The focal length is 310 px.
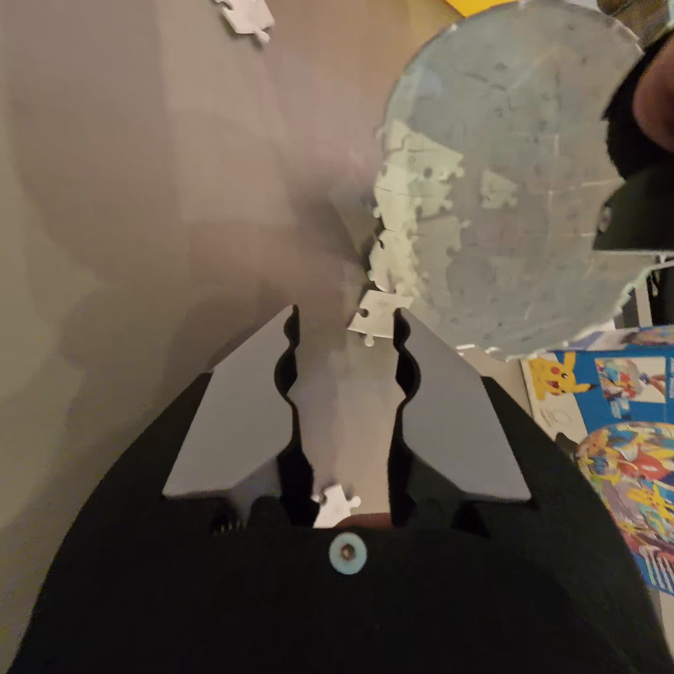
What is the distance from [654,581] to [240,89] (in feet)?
1.39

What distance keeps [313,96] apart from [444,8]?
178mm

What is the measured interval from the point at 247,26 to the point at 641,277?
21.1 centimetres

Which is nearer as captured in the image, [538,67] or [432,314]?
[538,67]

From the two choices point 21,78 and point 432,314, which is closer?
point 21,78

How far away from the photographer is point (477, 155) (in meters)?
0.17

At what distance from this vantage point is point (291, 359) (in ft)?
0.35

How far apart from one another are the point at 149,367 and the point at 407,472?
10.6 centimetres

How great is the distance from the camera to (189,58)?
14.3cm

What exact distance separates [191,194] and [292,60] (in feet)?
0.33

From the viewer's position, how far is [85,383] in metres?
0.11

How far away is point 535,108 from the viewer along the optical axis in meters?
0.14

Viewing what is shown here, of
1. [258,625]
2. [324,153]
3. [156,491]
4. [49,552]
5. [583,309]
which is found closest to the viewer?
[258,625]

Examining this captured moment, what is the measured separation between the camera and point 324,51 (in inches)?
7.20

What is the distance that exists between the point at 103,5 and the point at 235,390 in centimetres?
16.3

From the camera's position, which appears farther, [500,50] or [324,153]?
[324,153]

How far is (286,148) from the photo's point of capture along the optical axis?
0.540 ft

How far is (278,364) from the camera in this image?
0.317 ft

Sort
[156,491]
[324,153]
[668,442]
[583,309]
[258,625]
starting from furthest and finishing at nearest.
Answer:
[668,442], [324,153], [583,309], [156,491], [258,625]

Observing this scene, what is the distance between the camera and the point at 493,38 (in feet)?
0.39

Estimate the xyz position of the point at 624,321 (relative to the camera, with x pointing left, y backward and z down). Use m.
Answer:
(-0.398, -0.416, -0.020)

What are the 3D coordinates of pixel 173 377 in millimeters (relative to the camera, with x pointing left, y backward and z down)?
(66, -128, 17)

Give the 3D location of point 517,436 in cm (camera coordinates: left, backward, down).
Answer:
(-4.3, -7.2, 2.4)
